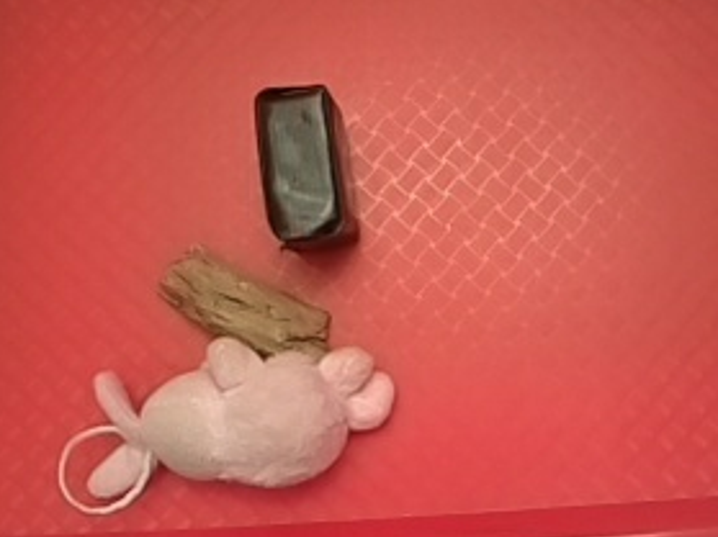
**I'd like the distance from the camera to the surface at column 557, row 111.**
about 30.3 cm

**Depth estimate for the surface at column 106, row 307, please.**
about 30.1 cm

**How far is the surface at column 91, row 96 from me, looking through this camera?**
about 31.3 cm

**Give me the depth of the surface at column 117, row 466.**
about 28.6 cm

**Say the depth of the surface at column 104, row 176.**
about 30.9 cm

**What's the depth to the surface at column 611, row 484?**
about 28.2 cm

